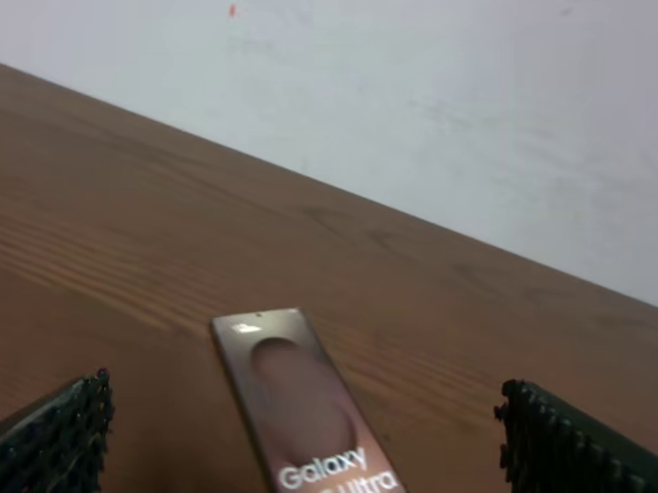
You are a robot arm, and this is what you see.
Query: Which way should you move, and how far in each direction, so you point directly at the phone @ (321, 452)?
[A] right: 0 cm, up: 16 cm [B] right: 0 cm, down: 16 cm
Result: [B]
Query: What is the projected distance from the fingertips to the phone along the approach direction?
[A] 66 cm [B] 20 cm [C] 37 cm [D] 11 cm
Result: [D]
